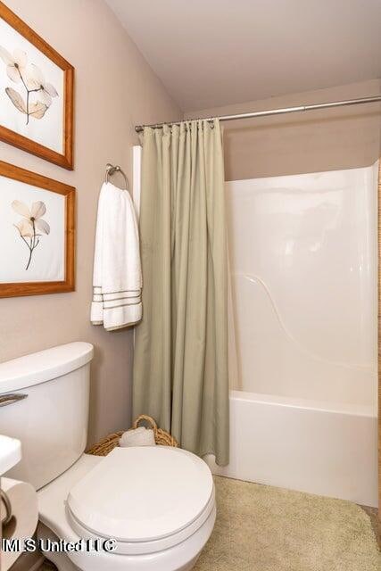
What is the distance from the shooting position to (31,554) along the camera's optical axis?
47.8 inches

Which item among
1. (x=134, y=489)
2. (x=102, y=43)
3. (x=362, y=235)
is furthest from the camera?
(x=362, y=235)

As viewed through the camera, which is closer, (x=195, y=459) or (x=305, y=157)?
(x=195, y=459)

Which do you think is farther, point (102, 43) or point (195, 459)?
point (102, 43)

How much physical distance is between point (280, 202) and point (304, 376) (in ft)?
3.93

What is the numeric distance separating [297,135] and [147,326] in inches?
73.1

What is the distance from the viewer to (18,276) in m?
1.15

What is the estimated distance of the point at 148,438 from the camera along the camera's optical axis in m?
1.53

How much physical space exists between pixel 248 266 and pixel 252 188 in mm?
549

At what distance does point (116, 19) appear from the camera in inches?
68.3

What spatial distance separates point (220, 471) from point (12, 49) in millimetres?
1996

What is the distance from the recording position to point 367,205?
7.08 ft

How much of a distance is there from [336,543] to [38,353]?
4.45 ft

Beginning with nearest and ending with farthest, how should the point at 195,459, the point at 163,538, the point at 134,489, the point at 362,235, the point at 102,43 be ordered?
the point at 163,538
the point at 134,489
the point at 195,459
the point at 102,43
the point at 362,235

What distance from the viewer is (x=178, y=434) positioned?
172 cm

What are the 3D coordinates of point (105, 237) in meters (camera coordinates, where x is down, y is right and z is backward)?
(-0.22, -0.39, -1.53)

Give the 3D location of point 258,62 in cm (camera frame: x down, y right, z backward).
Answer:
(-140, 43, -212)

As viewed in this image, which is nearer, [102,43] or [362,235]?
[102,43]

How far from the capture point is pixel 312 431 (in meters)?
1.56

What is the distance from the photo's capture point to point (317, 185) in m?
2.26

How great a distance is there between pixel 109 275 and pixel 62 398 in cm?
60

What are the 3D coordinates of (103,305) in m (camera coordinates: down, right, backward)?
(0.09, -0.39, -1.51)

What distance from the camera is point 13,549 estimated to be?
0.60m
